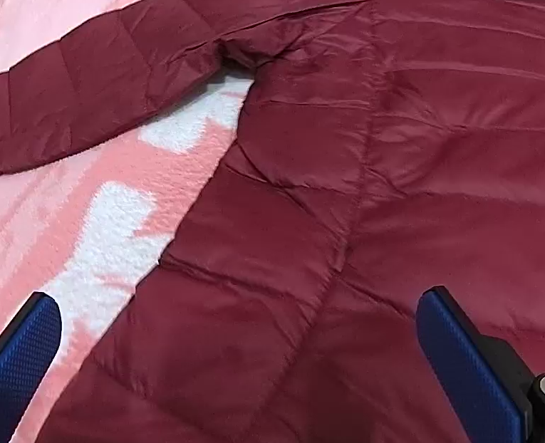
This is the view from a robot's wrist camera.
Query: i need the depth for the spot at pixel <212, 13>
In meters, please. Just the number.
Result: 0.319
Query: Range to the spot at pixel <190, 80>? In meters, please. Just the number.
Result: 0.273
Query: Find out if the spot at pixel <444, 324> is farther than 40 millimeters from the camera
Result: Yes.
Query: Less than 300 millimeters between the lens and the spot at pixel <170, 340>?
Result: Yes.
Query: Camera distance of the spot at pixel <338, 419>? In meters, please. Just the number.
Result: 0.141
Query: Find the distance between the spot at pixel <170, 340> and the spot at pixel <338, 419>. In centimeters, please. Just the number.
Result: 7.5
